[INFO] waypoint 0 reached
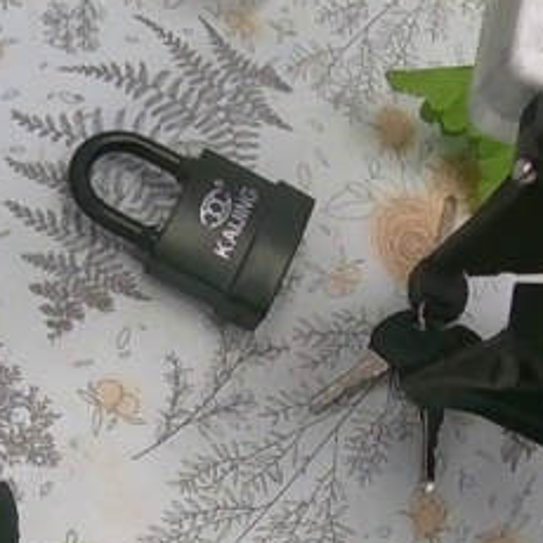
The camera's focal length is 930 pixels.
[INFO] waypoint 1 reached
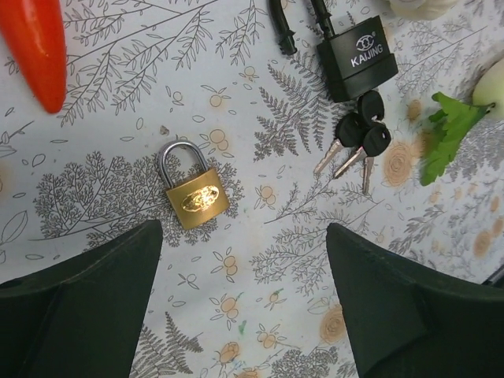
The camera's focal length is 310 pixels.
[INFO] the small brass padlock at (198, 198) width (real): 3.5 cm.
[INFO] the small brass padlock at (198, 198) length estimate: 5.8 cm.
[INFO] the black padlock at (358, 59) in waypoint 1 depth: 23.0 cm.
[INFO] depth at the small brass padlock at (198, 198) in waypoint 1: 20.6 cm.
